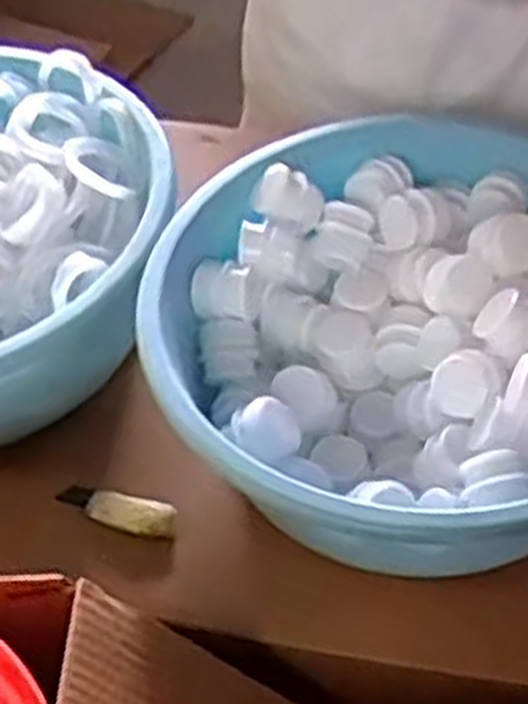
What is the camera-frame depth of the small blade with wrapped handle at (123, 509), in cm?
74.7
